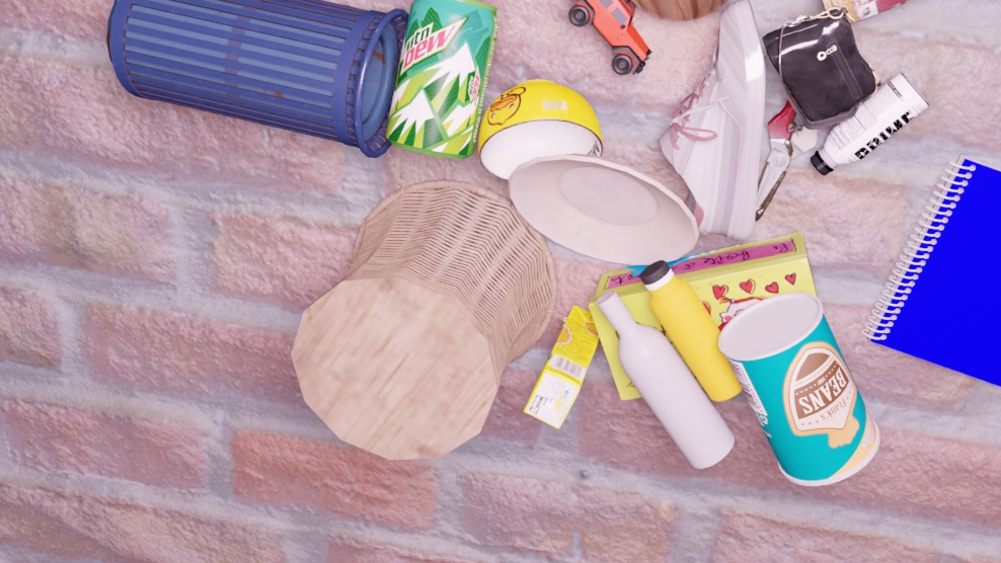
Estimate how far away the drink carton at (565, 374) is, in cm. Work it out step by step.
Edge pixels: (590, 313), (540, 421)
Actual span ≈ 12.1 cm
Span in pixels = √((590 − 540)² + (421 − 313)²) = 119 px
Focal length ≈ 930 px
Distance = focal length × actual span / span in pixels = 930 × 12.1 / 119 = 94.6 cm
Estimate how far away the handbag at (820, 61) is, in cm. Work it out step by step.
Edge pixels: (799, 17), (845, 118)
Actual span ≈ 9.8 cm
Span in pixels = √((845 − 799)² + (118 − 17)²) = 111 px
Distance = focal length × actual span / span in pixels = 930 × 9.8 / 111 = 82.1 cm
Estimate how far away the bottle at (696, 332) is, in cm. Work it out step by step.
Edge pixels: (649, 264), (732, 397)
Actual span ≈ 14.8 cm
Span in pixels = √((732 − 649)² + (397 − 264)²) = 157 px
Distance = focal length × actual span / span in pixels = 930 × 14.8 / 157 = 87.7 cm
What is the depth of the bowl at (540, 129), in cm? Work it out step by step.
Edge pixels: (477, 143), (595, 114)
Actual span ≈ 11.6 cm
Span in pixels = √((595 − 477)² + (143 − 114)²) = 122 px
Distance = focal length × actual span / span in pixels = 930 × 11.6 / 122 = 88.4 cm
